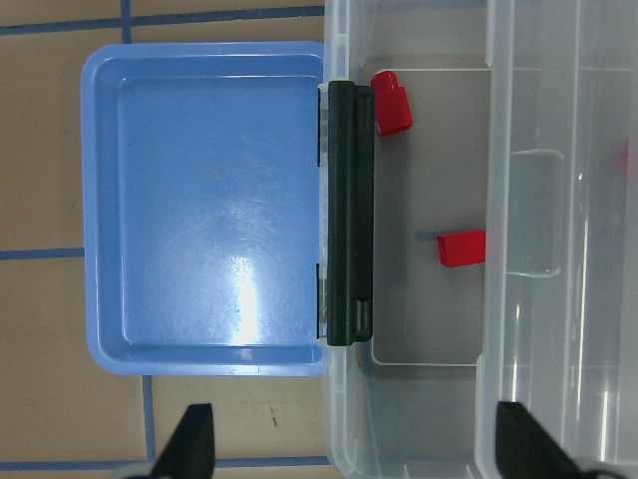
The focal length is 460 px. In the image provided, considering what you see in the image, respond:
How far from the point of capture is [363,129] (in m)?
0.316

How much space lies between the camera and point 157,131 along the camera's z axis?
492 millimetres

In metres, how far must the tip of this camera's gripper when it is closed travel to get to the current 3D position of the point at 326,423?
0.182

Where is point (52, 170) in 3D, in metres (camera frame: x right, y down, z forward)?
(-0.294, -0.075, 0.500)

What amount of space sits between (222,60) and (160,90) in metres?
0.078

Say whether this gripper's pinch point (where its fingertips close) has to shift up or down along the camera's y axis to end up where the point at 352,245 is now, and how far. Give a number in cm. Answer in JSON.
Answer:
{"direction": "up", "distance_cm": 5.4}

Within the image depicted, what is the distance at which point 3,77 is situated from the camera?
49.7 centimetres

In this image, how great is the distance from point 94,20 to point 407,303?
45.1 centimetres

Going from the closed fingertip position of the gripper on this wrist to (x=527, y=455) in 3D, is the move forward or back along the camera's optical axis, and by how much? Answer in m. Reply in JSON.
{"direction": "back", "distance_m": 0.038}

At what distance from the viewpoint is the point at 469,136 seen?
0.479 metres

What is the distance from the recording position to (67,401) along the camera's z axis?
51.0 centimetres

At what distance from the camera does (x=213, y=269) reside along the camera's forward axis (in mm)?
496

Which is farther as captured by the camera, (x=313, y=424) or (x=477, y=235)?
(x=313, y=424)

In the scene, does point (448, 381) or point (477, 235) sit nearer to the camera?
point (477, 235)

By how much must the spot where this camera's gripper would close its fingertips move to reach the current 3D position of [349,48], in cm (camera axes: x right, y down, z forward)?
(0.6, -18.8, 15.4)

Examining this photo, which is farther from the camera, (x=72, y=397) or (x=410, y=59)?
(x=72, y=397)

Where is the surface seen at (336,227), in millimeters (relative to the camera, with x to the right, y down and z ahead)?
(9, -8, 314)

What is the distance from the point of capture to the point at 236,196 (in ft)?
1.612

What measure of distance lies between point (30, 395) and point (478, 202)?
53.3cm

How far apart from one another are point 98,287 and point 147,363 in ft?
0.306

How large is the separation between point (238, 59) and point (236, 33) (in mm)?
42

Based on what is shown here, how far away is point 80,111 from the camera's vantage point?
0.496m

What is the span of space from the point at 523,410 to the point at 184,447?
96mm

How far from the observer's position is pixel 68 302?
1.655 feet

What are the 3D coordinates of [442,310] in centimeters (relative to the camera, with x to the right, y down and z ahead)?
(12.6, 7.6, 48.9)
